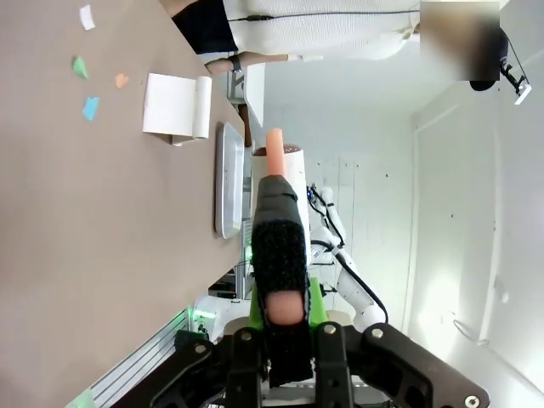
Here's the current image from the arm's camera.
The 3D distance between point (265, 246) and point (419, 82) comes to 152.3 inches.
Point (150, 213) is at a depth of 19.6 inches.
The range from the camera to point (488, 341) is 83.0 inches.
Point (419, 82) is more remote from the camera than point (49, 184) by 114.2 inches.
The z-distance from the camera to point (265, 246) is 3.8 inches.
In this image, the depth of point (497, 314) is roughly 80.5 inches.
By my estimate, point (412, 366) is 3.3 inches from the camera.
